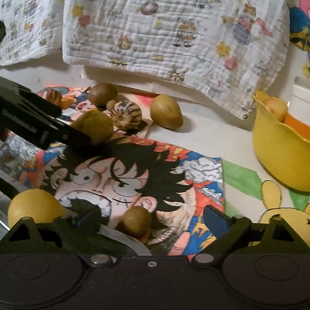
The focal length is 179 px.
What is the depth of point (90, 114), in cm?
22.7
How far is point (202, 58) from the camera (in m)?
0.282
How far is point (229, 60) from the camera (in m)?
0.264
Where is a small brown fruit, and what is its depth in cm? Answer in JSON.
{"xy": [137, 223], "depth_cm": 15.2}
